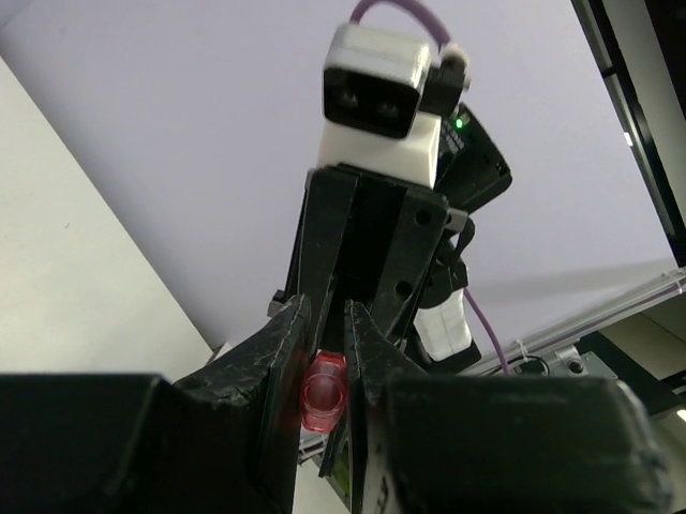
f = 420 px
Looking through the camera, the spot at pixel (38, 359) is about 0.51 m away.
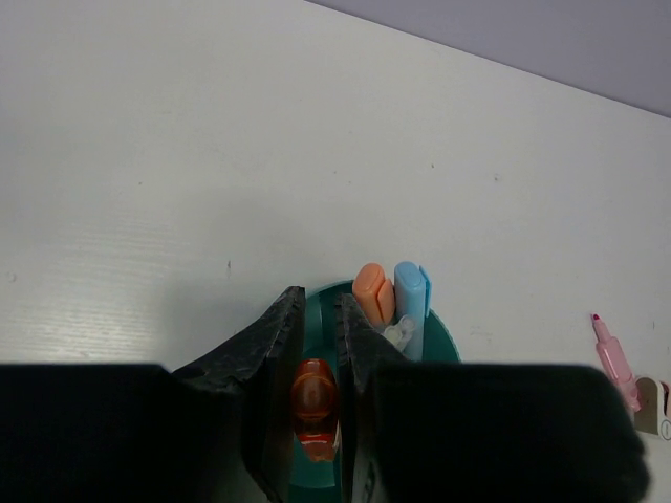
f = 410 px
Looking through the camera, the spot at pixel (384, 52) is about 0.42 m away.
